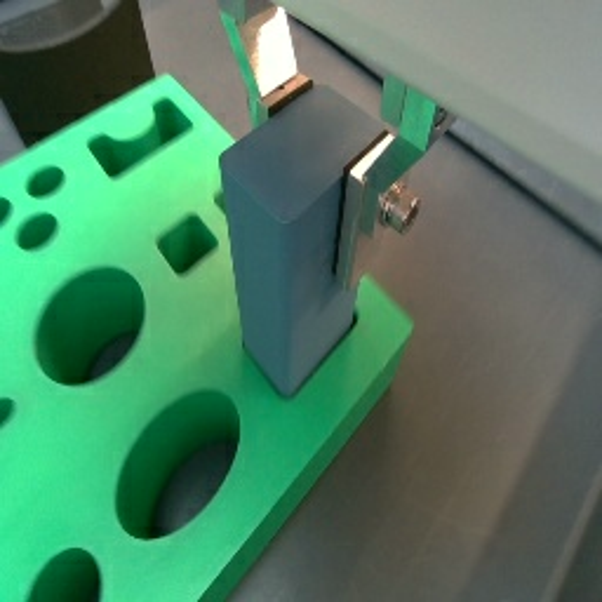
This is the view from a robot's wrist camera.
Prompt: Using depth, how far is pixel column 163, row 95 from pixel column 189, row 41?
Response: approx. 6.2 inches

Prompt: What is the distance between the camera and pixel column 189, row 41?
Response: approx. 15.1 inches

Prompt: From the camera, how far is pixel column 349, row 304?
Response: approx. 6.5 inches

